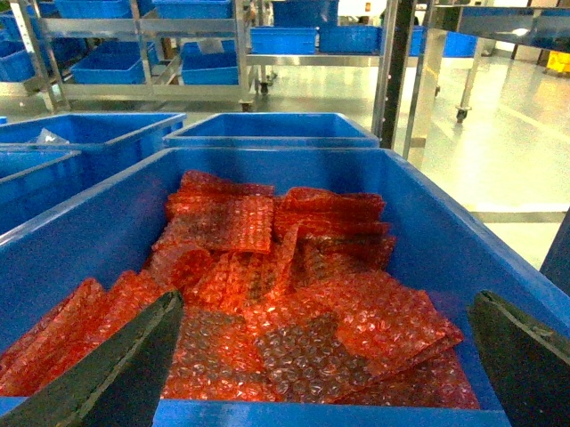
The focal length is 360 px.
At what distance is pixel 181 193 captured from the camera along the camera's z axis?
1.672 ft

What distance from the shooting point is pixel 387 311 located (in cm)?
27.2

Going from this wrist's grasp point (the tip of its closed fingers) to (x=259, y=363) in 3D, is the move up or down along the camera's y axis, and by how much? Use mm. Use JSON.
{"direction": "down", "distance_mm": 79}

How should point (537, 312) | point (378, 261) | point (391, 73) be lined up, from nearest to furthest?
point (537, 312)
point (378, 261)
point (391, 73)

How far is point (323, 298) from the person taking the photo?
29.8cm

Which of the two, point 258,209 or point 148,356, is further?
point 258,209

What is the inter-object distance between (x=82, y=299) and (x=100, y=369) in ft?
0.869

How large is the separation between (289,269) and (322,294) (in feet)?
0.201

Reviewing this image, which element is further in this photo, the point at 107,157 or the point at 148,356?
the point at 107,157

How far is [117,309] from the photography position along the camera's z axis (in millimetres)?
262

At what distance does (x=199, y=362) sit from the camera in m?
0.246

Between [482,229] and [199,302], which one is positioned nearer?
[482,229]

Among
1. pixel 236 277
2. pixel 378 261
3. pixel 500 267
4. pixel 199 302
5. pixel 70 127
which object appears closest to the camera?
pixel 500 267

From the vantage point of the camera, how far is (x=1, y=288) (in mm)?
237

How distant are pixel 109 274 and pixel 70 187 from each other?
0.794ft

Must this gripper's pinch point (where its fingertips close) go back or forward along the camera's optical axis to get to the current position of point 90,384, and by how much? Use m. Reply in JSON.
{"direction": "back", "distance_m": 0.037}

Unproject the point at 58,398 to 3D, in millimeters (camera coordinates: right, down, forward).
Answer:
(-40, 31, 61)

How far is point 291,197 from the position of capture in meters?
0.470

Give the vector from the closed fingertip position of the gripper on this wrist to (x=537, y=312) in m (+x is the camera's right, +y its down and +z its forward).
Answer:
(0.121, 0.027, 0.086)

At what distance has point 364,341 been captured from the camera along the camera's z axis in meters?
0.255

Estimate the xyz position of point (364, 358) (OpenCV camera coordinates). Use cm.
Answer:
(5.0, 9.6, 24.5)

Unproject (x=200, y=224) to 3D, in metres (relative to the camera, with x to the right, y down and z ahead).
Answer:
(-0.115, 0.006, 0.452)

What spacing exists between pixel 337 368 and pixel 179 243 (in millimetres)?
246

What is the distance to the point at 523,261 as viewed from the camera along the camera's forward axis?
8.92 inches

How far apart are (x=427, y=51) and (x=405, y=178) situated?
0.465 metres

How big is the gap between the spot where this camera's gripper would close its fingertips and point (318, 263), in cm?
32.1

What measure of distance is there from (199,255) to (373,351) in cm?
19.8
